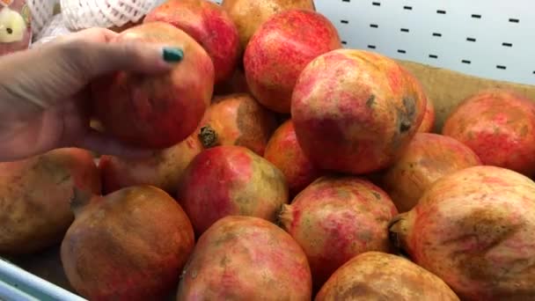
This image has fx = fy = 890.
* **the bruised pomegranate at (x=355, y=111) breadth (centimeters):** 10
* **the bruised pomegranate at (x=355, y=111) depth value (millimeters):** 639
